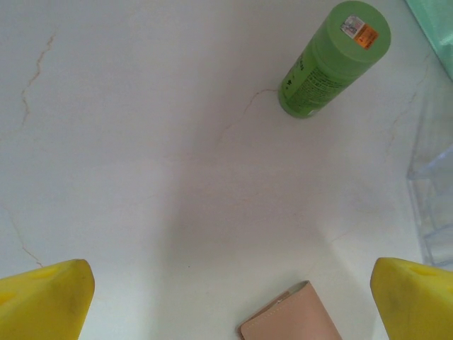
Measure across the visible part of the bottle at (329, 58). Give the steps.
Actual size ~ 4.6 cm
Opposite edges: (310, 39), (353, 81)
Size in the image = sqrt((353 - 310)**2 + (81 - 39)**2) = 60 px
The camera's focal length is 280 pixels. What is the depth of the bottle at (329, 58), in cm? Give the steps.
Depth = focal length * actual size / size in the image = 280 * 4.6 / 60 = 21.5 cm
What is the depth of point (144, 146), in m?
0.264
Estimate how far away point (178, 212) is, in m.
0.256
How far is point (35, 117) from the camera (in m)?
0.256
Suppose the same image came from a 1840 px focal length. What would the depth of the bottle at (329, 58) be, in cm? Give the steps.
Depth = focal length * actual size / size in the image = 1840 * 4.6 / 60 = 141.1 cm
